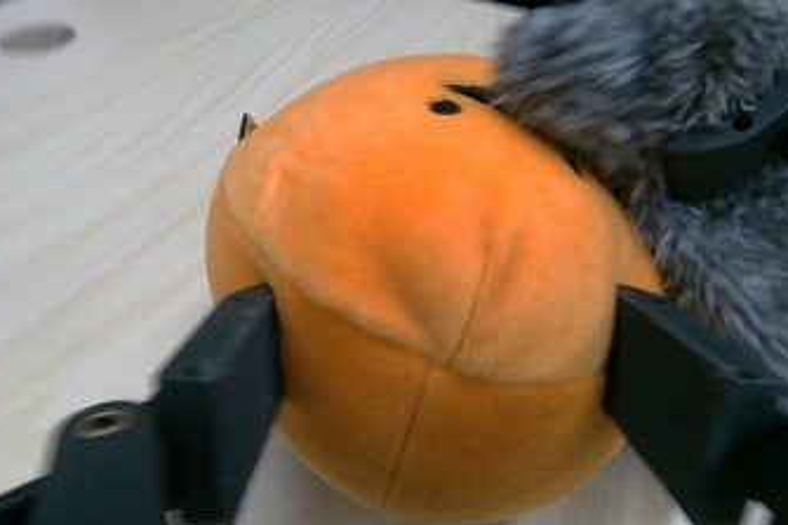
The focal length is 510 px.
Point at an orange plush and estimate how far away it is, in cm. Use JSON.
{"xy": [438, 248], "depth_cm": 7.7}
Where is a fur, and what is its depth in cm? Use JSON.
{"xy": [624, 71], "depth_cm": 9.0}
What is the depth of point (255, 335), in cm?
7.4
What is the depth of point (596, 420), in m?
0.09
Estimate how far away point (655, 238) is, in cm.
10.0
